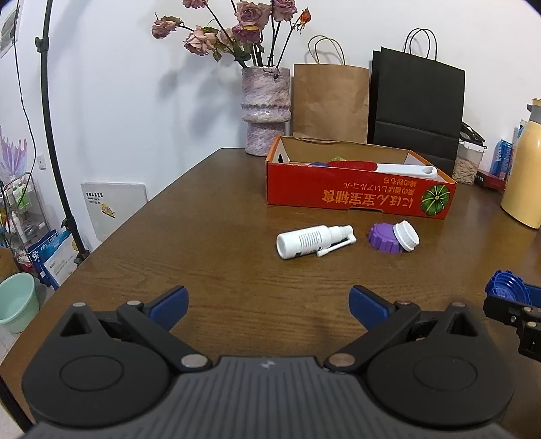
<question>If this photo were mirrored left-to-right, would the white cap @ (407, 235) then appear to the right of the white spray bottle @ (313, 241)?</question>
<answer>no</answer>
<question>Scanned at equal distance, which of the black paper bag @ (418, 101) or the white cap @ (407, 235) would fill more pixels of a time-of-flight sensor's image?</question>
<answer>the black paper bag</answer>
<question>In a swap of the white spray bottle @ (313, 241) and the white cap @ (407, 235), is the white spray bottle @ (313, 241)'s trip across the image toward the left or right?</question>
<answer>right</answer>
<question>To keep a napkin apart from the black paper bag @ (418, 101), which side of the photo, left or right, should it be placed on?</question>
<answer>left</answer>
